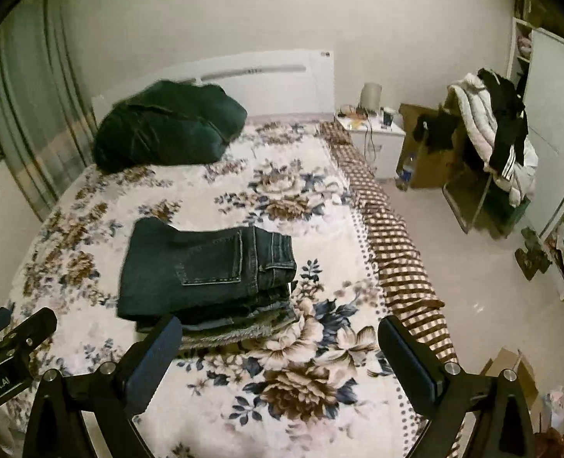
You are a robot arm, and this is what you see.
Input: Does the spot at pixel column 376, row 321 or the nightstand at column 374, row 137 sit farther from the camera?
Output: nightstand at column 374, row 137
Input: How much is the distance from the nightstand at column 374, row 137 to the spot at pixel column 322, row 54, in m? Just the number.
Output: 0.67
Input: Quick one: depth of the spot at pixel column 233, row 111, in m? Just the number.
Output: 1.20
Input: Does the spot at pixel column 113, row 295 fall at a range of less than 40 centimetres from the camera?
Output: No
